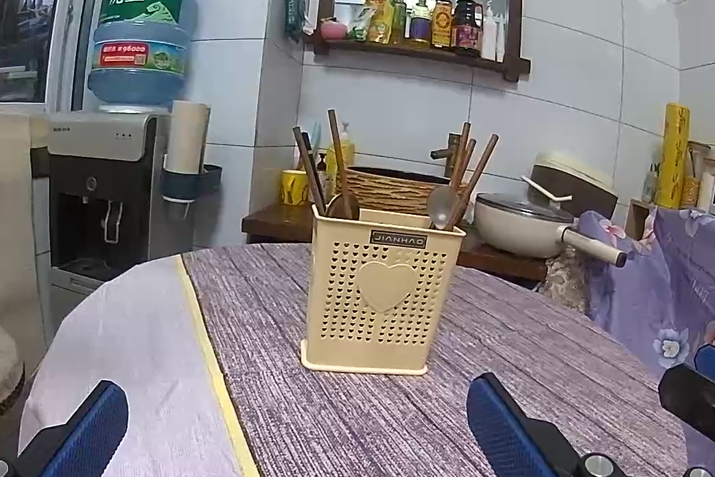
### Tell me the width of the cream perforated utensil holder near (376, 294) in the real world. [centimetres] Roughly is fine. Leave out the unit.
13

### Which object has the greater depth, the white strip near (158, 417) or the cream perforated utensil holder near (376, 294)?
cream perforated utensil holder

